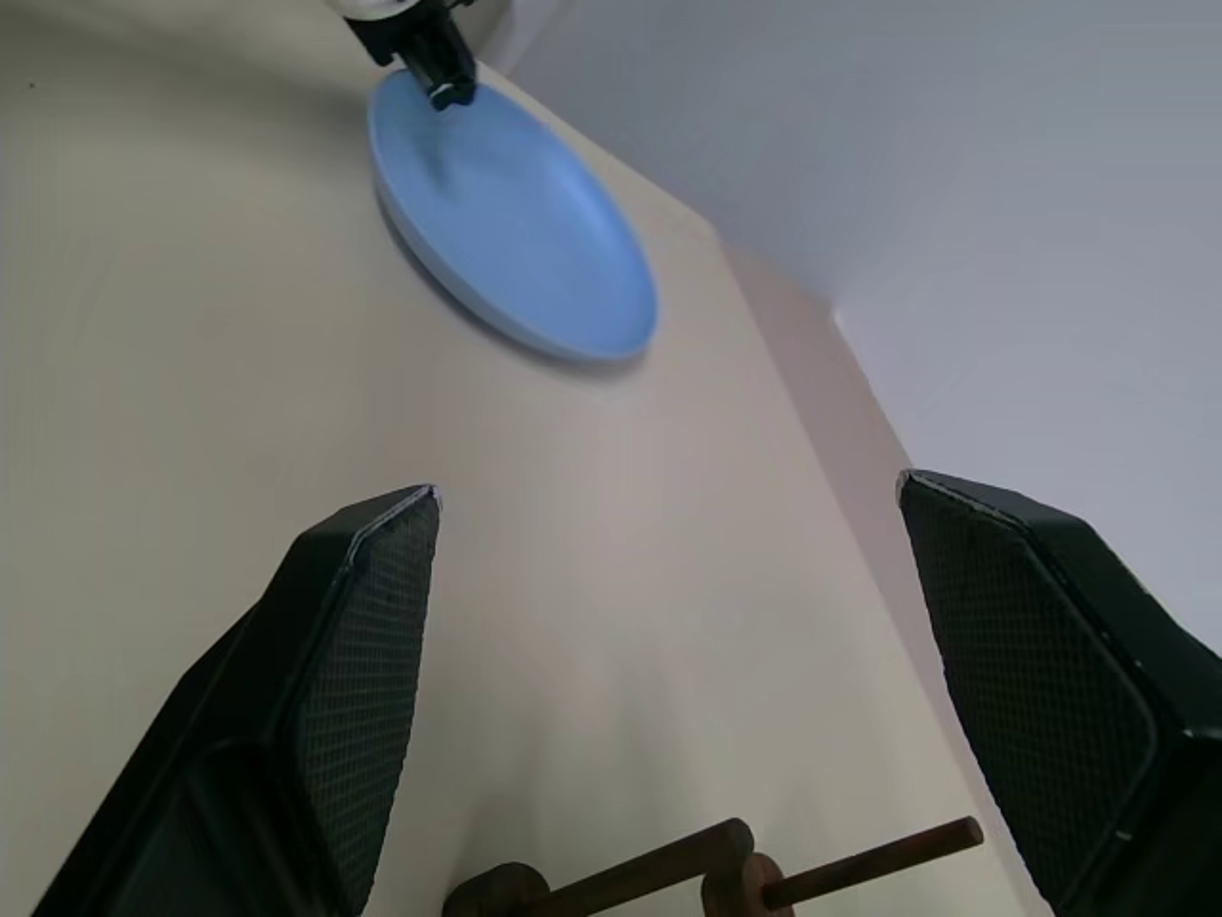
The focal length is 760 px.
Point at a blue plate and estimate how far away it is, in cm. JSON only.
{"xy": [499, 209], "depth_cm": 41.4}
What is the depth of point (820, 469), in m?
0.544
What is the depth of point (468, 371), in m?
0.331
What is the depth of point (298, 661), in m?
0.061
